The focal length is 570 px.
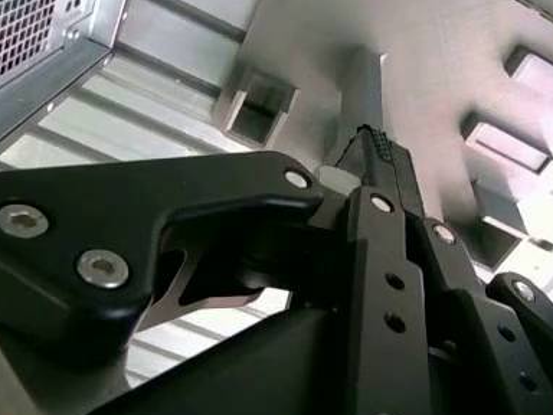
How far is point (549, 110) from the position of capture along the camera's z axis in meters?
0.330

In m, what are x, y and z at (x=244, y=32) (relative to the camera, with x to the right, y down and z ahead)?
(-0.019, -0.103, 0.338)

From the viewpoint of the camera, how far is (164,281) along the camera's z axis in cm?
10.1

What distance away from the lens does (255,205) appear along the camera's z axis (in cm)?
10.6

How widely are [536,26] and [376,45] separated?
0.297 feet

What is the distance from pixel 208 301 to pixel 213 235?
0.052 feet

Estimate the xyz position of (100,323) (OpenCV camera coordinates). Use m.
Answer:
(-0.022, 0.014, 0.073)

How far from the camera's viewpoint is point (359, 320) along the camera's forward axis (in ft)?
0.270

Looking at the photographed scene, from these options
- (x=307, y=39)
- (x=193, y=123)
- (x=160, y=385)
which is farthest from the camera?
(x=193, y=123)

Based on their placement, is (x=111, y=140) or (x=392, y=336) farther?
(x=111, y=140)

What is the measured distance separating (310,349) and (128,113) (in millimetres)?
320

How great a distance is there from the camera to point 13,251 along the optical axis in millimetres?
74

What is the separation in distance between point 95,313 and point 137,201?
0.025m

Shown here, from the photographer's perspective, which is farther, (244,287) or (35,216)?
(244,287)

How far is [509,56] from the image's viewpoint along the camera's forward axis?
0.317 m

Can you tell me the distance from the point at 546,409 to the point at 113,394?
6.0 cm

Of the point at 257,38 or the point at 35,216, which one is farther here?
the point at 257,38

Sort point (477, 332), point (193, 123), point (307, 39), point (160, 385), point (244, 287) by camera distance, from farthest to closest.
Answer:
point (193, 123) > point (307, 39) > point (244, 287) > point (477, 332) > point (160, 385)

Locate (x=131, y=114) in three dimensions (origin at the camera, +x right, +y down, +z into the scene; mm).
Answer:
(-92, -60, 377)

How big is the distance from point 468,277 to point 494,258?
258 millimetres

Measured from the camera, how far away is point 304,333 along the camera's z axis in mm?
87

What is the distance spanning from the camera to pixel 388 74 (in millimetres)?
332

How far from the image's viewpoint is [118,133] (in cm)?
38.5
